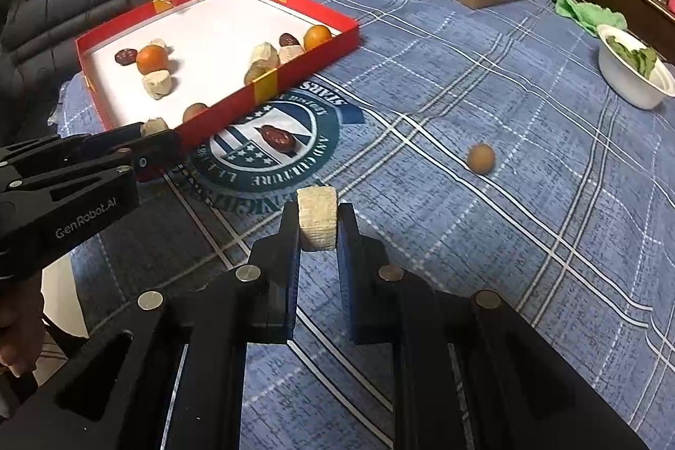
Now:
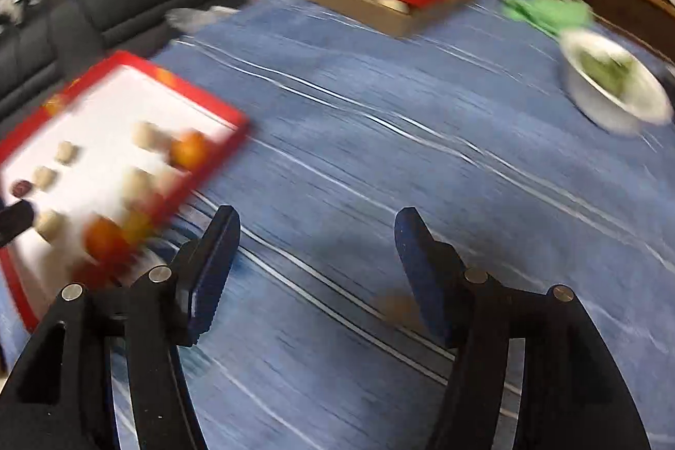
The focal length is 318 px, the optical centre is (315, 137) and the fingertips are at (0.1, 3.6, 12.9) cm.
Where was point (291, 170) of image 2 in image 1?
[390, 66]
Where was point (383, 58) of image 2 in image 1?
[457, 15]
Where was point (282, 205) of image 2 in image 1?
[386, 86]
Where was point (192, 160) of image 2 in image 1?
[316, 43]
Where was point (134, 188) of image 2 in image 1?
[264, 54]
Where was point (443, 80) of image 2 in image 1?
[504, 38]
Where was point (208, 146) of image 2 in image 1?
[329, 37]
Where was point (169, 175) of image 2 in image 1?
[295, 50]
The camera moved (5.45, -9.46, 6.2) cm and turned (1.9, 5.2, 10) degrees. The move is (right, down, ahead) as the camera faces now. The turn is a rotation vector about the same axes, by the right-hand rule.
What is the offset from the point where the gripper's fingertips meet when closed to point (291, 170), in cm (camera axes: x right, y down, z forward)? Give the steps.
In image 1: (390, 66)
Lens distortion: small
Without the rotation = (390, 66) rotated by (-1.9, -5.2, -10) degrees = (348, 69)
Disparity in y = 69 - 170 = -101 px
Pixels from centre = 69 - 137 = -68 px
Depth = (focal length * move down - pixels from centre * move ahead) / disparity = (318 * (-9.46) - (-68) * 6.2) / (-101) = (-3008.28 - (-421.6)) / (-101) = -2586.68 / (-101) = 25.6 cm
Right of the camera = (x - centre x) * depth / focal length = (291 - 315) * 25.6 / 318 = -1.9 cm
Down from the camera = (y - centre y) * depth / focal length = (170 - 137) * 25.6 / 318 = 2.7 cm
From the fingertips = (right, down, depth) - fingertips = (-1.9, 2.7, 25.6) - (0.1, 3.6, 12.9) = (-2.0, -0.9, 12.7) cm
Between the fingers? no
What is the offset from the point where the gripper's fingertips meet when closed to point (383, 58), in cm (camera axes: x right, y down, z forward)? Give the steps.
In image 1: (457, 15)
Lens distortion: too large to triangulate
Depth ≈ 33.9 cm
Right of the camera ≈ 7.5 cm
Down from the camera ≈ -8.7 cm
From the fingertips = (right, down, depth) - fingertips = (7.5, -8.7, 33.9) - (0.1, 3.6, 12.9) = (7.4, -12.3, 21.0) cm
Between the fingers? no
